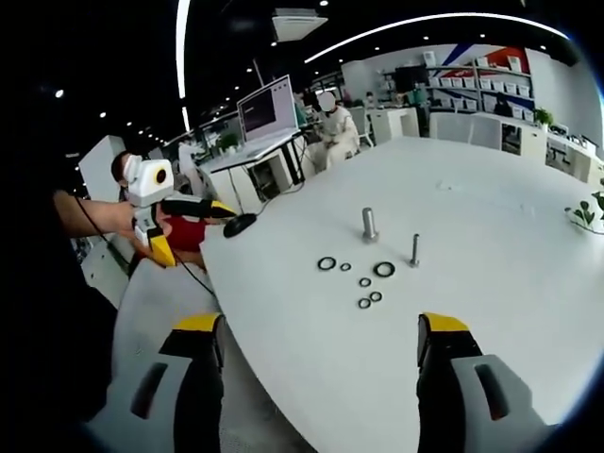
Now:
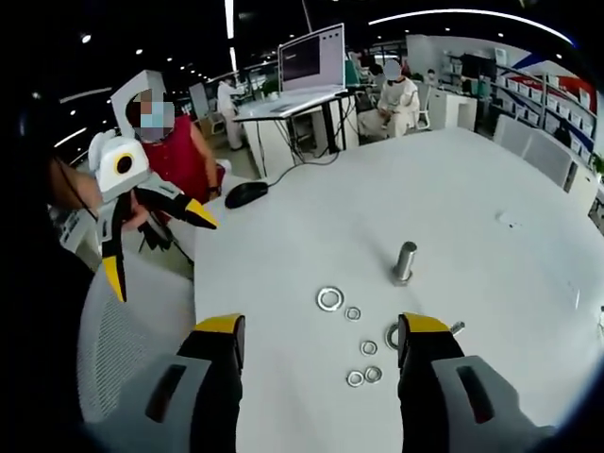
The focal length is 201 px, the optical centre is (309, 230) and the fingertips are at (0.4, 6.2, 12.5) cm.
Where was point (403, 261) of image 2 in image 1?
[367, 222]
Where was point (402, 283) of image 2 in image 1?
[373, 240]
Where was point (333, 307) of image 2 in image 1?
[330, 267]
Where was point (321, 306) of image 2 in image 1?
[321, 270]
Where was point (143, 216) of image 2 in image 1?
[167, 230]
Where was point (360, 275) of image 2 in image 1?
[343, 244]
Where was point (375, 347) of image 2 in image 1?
[369, 280]
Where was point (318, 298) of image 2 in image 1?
[318, 266]
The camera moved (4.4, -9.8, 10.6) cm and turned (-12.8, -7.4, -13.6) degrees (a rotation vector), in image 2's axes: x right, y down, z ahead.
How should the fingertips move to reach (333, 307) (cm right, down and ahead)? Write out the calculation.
Match in image 1: (330, 267)
Lens distortion: small
Without the rotation = (330, 267) rotated by (12.8, 7.4, 13.6) degrees = (352, 229)
Shift in y = 229 - 307 = -78 px
Pixels from centre = 229 - 230 = -1 px
Depth = (focal length * move down - pixels from centre * move ahead) / shift = (201 * (-9.8) - (-1) * 10.6) / (-78) = (-1969.8 - (-10.6)) / (-78) = -1959.2 / (-78) = 25.1 cm
Right of the camera ≈ 3.2 cm
Down from the camera ≈ 10.2 cm
From the fingertips = (right, down, depth) - fingertips = (3.2, 10.2, 25.1) - (0.4, 6.2, 12.5) = (2.8, 4.0, 12.6) cm
Between the fingers? no
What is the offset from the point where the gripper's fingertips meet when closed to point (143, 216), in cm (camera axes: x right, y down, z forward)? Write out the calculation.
Match in image 1: (167, 230)
Lens distortion: too large to triangulate
Estimated depth ≈ 21.2 cm
Right of the camera ≈ -23.5 cm
Down from the camera ≈ -2.0 cm
From the fingertips = (right, down, depth) - fingertips = (-23.5, -2.0, 21.2) - (0.4, 6.2, 12.5) = (-23.9, -8.2, 8.7) cm
Between the fingers? no
